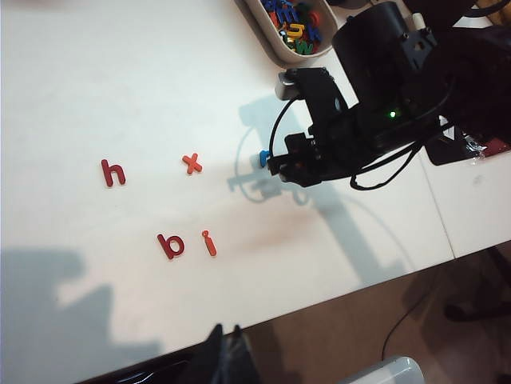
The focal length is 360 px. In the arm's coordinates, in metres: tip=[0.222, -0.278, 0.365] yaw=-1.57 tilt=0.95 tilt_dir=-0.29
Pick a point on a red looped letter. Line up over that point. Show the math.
Red looped letter: at (171, 244)
Spot straight below the gripper: (132, 337)
Gap right in the image ~ 0.026 m
Gap up in the image ~ 0.102 m
Image right, in the arm's axes = (cos(yaw), sin(yaw)) = (cos(-1.57), sin(-1.57)) = (0.001, -1.000)
Image up, in the arm's axes = (-sin(yaw), cos(yaw)) = (1.000, 0.001)
Move = gap right * image right + gap up * image up = 0.026 * (0.001, -1.000) + 0.102 * (1.000, 0.001) = (0.102, -0.026) m
Target = tip + move = (0.222, -0.278) + (0.102, -0.026) = (0.324, -0.304) m
Length of the move = sqrt(0.102**2 + (-0.026)**2) = 0.105 m
Lined up before the move (within 0.02 m)? 0.105 >= 0.02, so no
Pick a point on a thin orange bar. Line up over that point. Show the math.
Thin orange bar: at (208, 241)
Spot straight below the gripper: (132, 337)
Gap right in the image ~ 0.070 m
Gap up in the image ~ 0.111 m
Image right, in the arm's axes = (cos(yaw), sin(yaw)) = (cos(-1.57), sin(-1.57)) = (0.001, -1.000)
Image up, in the arm's axes = (-sin(yaw), cos(yaw)) = (1.000, 0.001)
Move = gap right * image right + gap up * image up = 0.070 * (0.001, -1.000) + 0.111 * (1.000, 0.001) = (0.111, -0.070) m
Target = tip + move = (0.222, -0.278) + (0.111, -0.070) = (0.333, -0.348) m
Length of the move = sqrt(0.111**2 + (-0.070)**2) = 0.131 m
Lined up before the move (within 0.02 m)? 0.131 >= 0.02, so no
